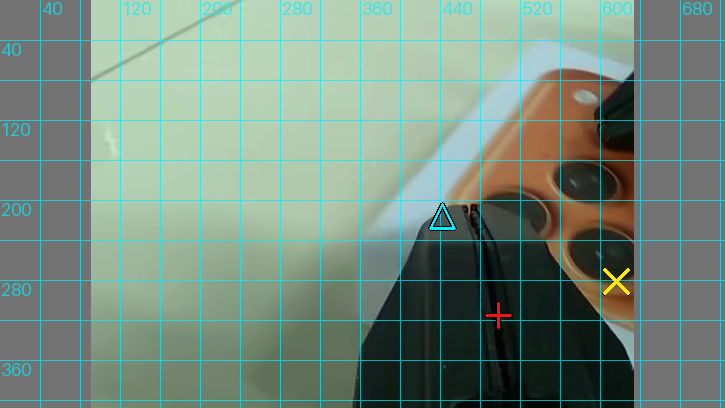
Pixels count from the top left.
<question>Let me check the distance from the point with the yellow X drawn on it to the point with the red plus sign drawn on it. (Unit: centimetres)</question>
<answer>About 5.1 centimetres apart.</answer>
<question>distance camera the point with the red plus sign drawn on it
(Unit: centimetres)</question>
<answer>The point with the red plus sign drawn on it sits about 6.5 centimetres away.</answer>
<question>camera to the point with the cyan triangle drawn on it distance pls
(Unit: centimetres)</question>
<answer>It's about 9.5 centimetres away.</answer>
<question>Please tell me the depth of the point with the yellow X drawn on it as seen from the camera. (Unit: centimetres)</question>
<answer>Depth: 10.4 centimetres.</answer>
